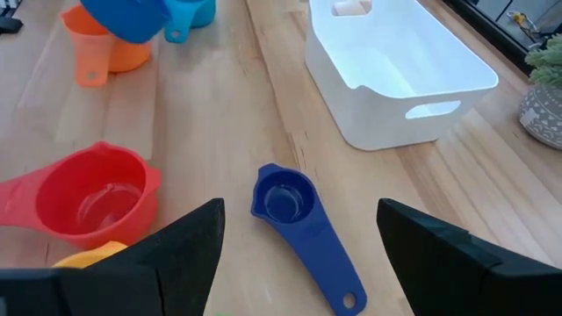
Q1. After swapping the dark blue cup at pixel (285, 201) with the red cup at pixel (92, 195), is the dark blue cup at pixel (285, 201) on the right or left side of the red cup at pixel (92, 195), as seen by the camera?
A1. left

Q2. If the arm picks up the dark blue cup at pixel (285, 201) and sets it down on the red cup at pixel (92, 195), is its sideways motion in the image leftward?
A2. yes

